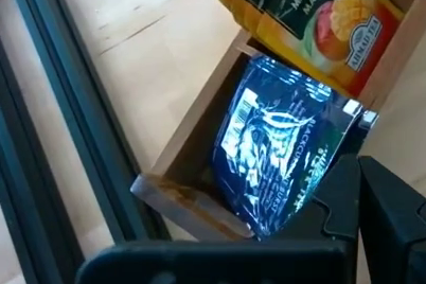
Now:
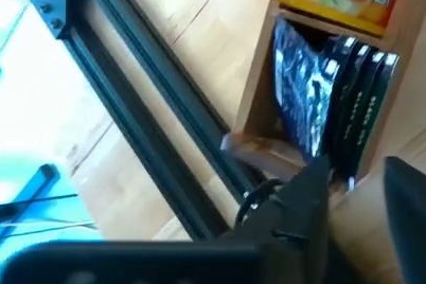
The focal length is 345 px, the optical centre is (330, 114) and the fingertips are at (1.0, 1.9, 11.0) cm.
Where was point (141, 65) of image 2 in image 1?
[45, 69]
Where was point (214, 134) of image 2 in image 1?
[119, 172]
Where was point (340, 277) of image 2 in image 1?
out of view
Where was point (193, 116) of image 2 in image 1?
[98, 146]
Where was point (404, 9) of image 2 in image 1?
[382, 78]
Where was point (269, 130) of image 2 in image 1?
[195, 181]
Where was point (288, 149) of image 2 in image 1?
[216, 208]
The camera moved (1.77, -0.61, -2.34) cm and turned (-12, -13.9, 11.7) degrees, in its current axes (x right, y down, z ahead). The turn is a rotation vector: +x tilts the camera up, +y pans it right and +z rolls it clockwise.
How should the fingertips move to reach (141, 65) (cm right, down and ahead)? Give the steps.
In image 1: (45, 69)
Lens distortion: small, but the point shifts too little to triangulate reliably
Depth by eye ≈ 27.2 cm
Right of the camera ≈ -15.1 cm
Down from the camera ≈ -3.9 cm
Offset = (right, down, depth) - fingertips = (-15.1, -3.9, 27.2) - (1.0, 1.9, 11.0) = (-16.1, -5.8, 16.2) cm
Between the fingers? no
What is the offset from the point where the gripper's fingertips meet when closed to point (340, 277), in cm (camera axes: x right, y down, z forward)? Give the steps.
In image 1: out of view, so can't triangulate
Depth by eye ≈ 22.3 cm
Right of the camera = (x - centre x) × depth / focal length = (340 - 330) × 22.3 / 345 = 0.6 cm
Down from the camera = (y - centre y) × depth / focal length = (277 - 114) × 22.3 / 345 = 10.5 cm
Offset = (right, down, depth) - fingertips = (0.6, 10.5, 22.3) - (1.0, 1.9, 11.0) = (-0.4, 8.6, 11.3) cm
Between the fingers? no
